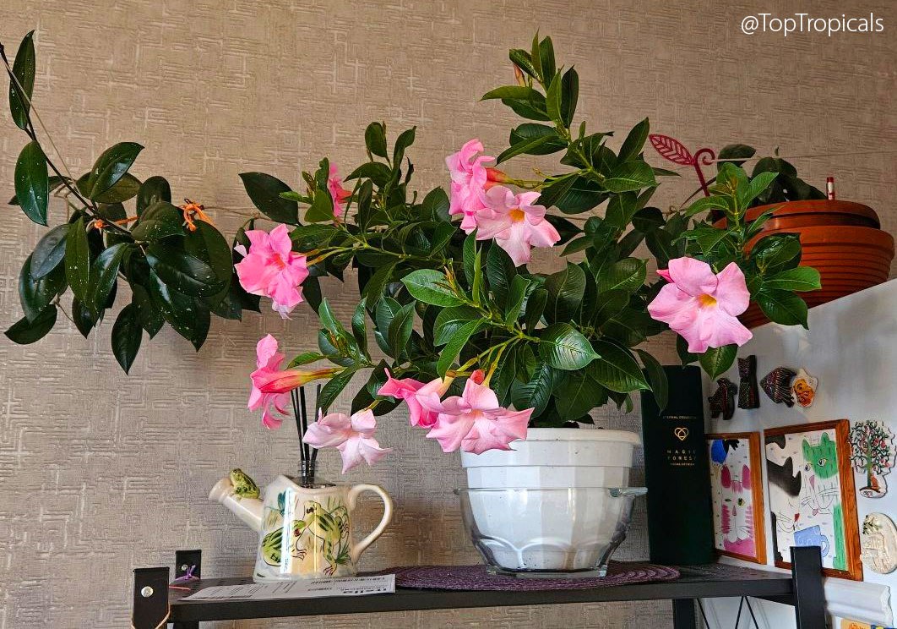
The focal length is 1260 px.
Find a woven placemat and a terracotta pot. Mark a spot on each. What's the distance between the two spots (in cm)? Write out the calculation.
Woven placemat: at (514, 583), depth ~ 122.1 cm
Terracotta pot: at (813, 216), depth ~ 134.0 cm
Gap in the image plane ~ 49.0 cm
Depth gap = 134.0 - 122.1 = 11.9 cm
Total distance = sqrt(gap in the image plane**2 + depth gap**2) = sqrt(49.0**2 + 11.9**2) = 50.4 cm
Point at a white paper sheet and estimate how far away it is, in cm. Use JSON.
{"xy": [297, 588], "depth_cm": 121.6}
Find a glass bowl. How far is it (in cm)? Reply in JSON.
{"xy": [548, 527], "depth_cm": 123.4}
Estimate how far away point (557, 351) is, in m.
1.078
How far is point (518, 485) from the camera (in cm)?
124.3
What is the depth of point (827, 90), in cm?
175.3
